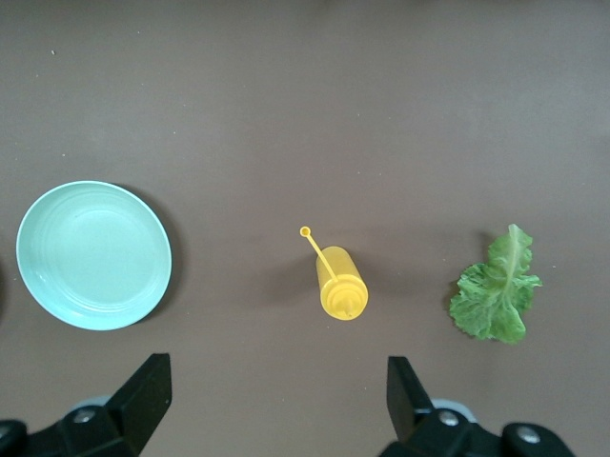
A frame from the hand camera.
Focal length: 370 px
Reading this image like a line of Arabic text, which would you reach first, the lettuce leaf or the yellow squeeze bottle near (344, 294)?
The lettuce leaf.

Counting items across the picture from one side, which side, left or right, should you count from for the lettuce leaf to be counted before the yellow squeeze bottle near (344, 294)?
Right.

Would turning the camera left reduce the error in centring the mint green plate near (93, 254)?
Yes.

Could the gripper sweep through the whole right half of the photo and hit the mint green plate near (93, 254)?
No.

